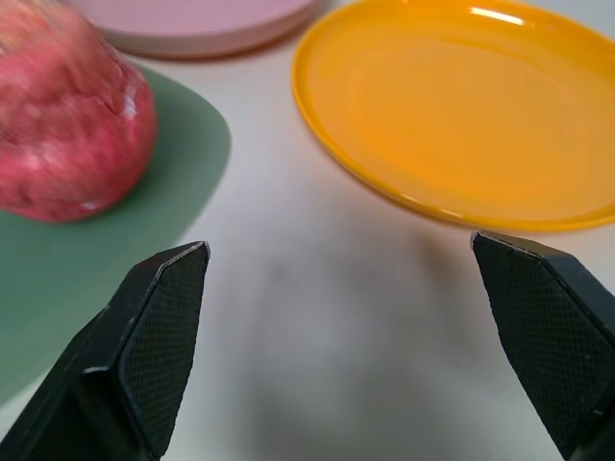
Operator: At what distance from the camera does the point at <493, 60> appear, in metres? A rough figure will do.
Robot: 0.25 m
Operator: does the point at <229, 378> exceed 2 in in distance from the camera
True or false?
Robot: true
